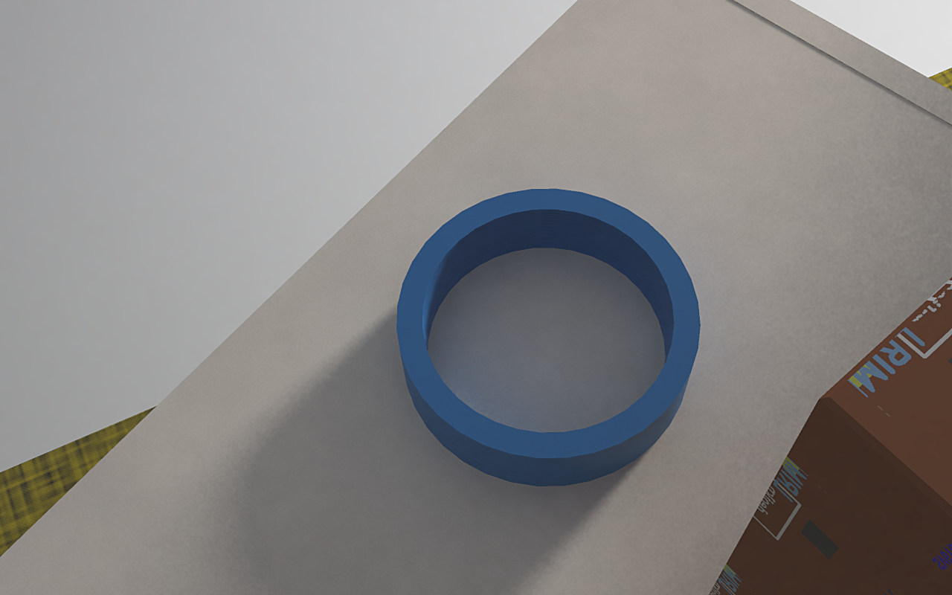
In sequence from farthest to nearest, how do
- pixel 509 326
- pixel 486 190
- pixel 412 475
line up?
1. pixel 486 190
2. pixel 509 326
3. pixel 412 475

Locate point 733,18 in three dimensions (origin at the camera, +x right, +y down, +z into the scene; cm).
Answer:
(9.6, -10.4, 44.2)

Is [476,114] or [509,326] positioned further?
[476,114]

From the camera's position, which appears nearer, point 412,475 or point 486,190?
point 412,475

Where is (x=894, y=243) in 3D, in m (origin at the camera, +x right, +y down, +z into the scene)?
(0.139, -0.018, 0.394)

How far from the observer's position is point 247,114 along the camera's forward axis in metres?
1.73

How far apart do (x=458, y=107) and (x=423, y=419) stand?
54.86 inches

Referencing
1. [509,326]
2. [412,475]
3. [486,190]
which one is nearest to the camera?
[412,475]

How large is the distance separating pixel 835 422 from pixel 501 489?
21.6 centimetres

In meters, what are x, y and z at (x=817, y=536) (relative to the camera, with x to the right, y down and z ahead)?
(0.051, 0.035, 0.175)

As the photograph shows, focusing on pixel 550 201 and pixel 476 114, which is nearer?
pixel 550 201

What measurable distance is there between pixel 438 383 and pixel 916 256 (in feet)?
0.55

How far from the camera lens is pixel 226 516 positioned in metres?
0.36

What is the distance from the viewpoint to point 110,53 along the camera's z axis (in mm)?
1792

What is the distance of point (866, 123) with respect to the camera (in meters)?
0.42

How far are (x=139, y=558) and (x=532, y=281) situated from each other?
0.15m

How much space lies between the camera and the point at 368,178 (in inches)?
65.74

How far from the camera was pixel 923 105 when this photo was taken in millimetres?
420

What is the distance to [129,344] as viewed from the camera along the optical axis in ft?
5.11

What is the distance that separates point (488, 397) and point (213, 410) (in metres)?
0.09

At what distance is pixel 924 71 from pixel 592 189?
1.49m

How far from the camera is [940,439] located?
145mm

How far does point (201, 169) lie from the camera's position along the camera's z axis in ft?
5.53
